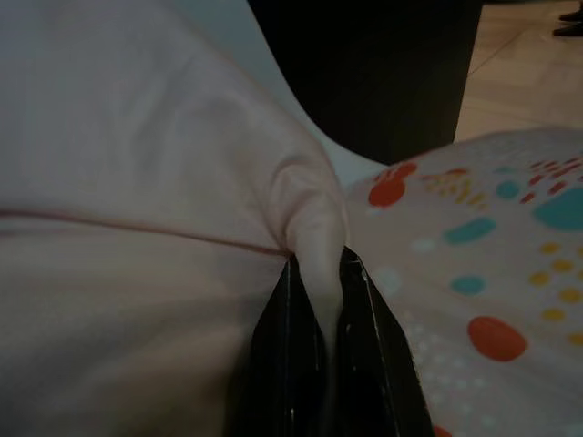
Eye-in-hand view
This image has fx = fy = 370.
range to point [178, 184]	116 millimeters
range to point [254, 212]	112 millimeters
range to point [424, 252]	138 millimeters
